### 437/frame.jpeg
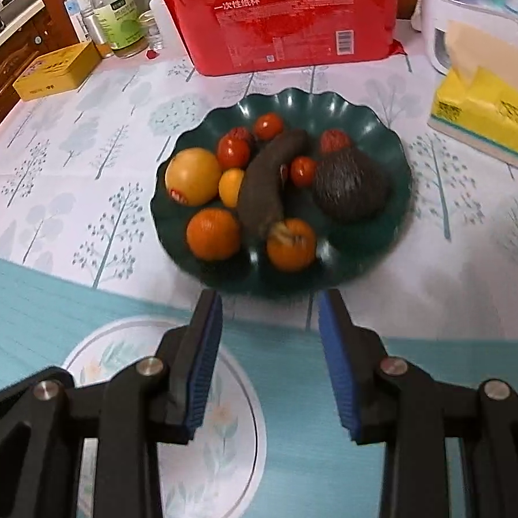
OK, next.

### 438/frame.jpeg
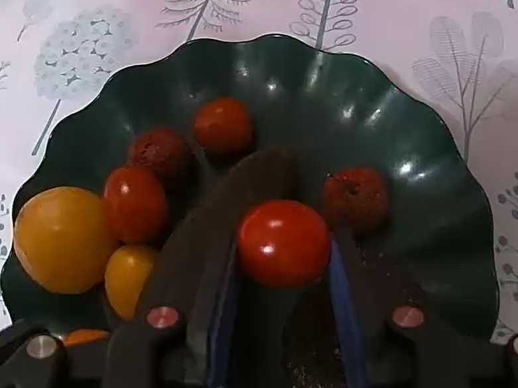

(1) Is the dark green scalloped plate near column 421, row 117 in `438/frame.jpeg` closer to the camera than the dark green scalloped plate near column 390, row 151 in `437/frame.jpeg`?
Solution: yep
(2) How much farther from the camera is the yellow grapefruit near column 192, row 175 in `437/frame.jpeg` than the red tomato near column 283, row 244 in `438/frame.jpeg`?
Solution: 197 millimeters
